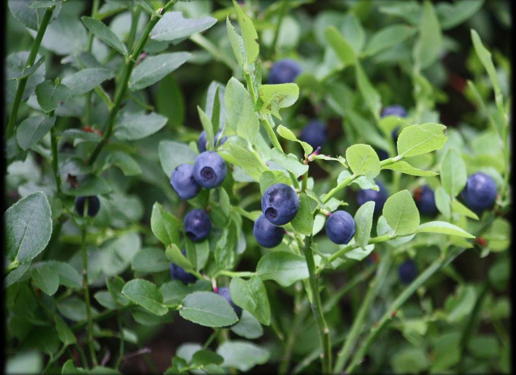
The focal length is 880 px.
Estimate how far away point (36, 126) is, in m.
0.185
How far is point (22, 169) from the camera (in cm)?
21.4
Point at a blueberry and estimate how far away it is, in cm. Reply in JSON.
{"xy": [279, 204], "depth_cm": 16.3}
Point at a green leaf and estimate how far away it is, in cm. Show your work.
Location: (487, 64)
Edges: (472, 29), (500, 102)
Apparent size = √((500 - 472)² + (102 - 29)²) = 78 px
Actual size ≈ 1.8 cm
Distance = focal length × actual size / apparent size = 880 × 1.8 / 78 = 20.3 cm
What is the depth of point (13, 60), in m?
0.188
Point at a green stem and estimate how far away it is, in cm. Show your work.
Location: (86, 287)
Edges: (85, 201), (94, 365)
Apparent size = √((94 - 85)² + (365 - 201)²) = 164 px
Actual size ≈ 3.7 cm
Distance = focal length × actual size / apparent size = 880 × 3.7 / 164 = 19.9 cm
